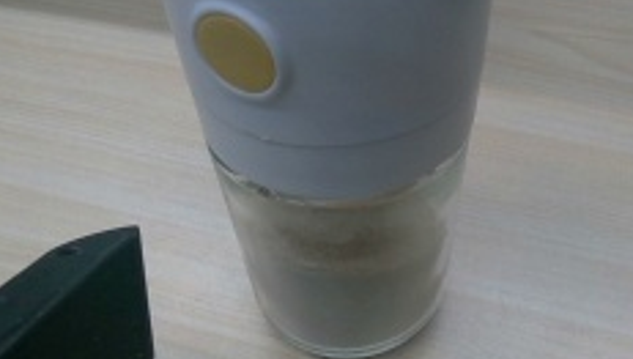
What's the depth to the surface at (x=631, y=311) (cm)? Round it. 22
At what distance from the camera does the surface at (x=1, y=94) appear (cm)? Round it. 33
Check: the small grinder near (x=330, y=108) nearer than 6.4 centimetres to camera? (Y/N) N
